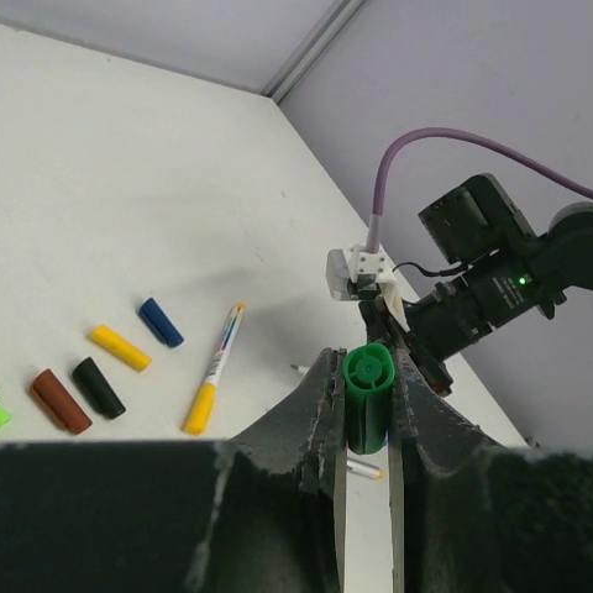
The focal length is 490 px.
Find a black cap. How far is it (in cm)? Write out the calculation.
Pixel: (88, 377)
Edges: (79, 364), (115, 416)
Size in pixels = √((115 - 79)² + (416 - 364)²) = 63 px
Real size ≈ 3.9 cm
Distance = focal length × real size / size in pixels = 490 × 3.9 / 63 = 30.3 cm
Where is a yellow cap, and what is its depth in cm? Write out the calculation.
Pixel: (104, 336)
Edges: (93, 330), (147, 365)
Size in pixels = √((147 - 93)² + (365 - 330)²) = 64 px
Real size ≈ 4.2 cm
Distance = focal length × real size / size in pixels = 490 × 4.2 / 64 = 32.2 cm
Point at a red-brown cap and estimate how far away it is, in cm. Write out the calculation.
Pixel: (46, 389)
Edges: (37, 378), (80, 431)
Size in pixels = √((80 - 37)² + (431 - 378)²) = 68 px
Real size ≈ 3.9 cm
Distance = focal length × real size / size in pixels = 490 × 3.9 / 68 = 28.1 cm
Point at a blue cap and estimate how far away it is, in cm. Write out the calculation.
Pixel: (151, 314)
Edges: (143, 303), (176, 345)
Size in pixels = √((176 - 143)² + (345 - 303)²) = 53 px
Real size ≈ 4.0 cm
Distance = focal length × real size / size in pixels = 490 × 4.0 / 53 = 37.0 cm
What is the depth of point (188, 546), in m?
0.030
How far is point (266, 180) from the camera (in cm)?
62.7
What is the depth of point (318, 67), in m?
0.804
